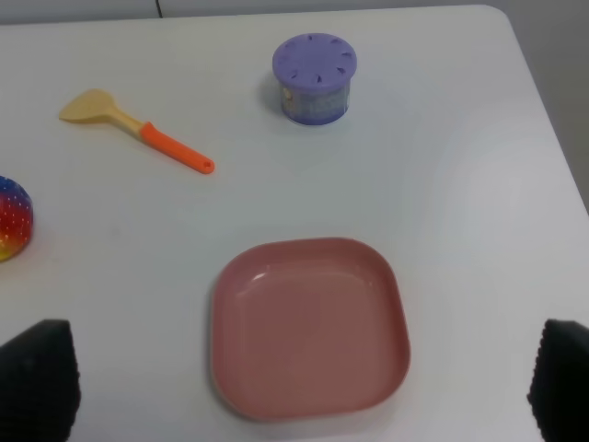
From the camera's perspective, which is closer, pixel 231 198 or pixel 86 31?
pixel 231 198

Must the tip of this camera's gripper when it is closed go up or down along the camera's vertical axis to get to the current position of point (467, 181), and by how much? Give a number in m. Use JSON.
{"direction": "up", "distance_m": 0.063}

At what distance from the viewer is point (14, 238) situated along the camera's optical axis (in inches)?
16.62

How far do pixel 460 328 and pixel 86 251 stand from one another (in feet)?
0.95

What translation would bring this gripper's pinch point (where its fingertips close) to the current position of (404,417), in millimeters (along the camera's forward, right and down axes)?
(239, 66, 95)

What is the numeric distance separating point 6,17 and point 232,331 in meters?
0.49

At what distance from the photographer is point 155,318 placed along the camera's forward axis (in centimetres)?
40.7

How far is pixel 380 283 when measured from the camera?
1.354ft

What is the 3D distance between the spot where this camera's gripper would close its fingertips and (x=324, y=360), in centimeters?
27.1

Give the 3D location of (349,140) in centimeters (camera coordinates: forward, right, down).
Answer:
(50.6, 4.7, -7.3)

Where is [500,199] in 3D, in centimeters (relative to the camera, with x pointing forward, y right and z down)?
(46.1, 16.6, -1.8)

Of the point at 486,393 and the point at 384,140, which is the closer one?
the point at 486,393

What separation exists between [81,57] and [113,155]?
0.505 feet

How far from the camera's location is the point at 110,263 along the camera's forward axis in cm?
43.6

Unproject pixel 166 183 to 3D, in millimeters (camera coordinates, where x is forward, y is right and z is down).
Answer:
(483, -112, -33)

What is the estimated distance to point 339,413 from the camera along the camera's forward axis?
35.9 cm

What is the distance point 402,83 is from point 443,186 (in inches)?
5.25

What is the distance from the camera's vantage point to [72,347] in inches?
4.62

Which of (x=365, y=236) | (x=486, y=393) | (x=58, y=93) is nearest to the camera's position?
(x=486, y=393)

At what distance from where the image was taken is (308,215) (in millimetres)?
457

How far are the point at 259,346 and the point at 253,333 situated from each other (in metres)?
0.01

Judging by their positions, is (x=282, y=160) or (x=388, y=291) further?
(x=282, y=160)

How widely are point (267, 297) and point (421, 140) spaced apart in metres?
0.21

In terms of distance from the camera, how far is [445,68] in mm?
562

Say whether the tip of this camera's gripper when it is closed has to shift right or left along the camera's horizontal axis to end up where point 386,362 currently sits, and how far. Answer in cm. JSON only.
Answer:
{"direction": "right", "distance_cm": 5.9}

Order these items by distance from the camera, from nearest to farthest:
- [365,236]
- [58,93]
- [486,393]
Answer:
[486,393], [365,236], [58,93]

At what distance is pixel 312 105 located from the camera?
0.49m
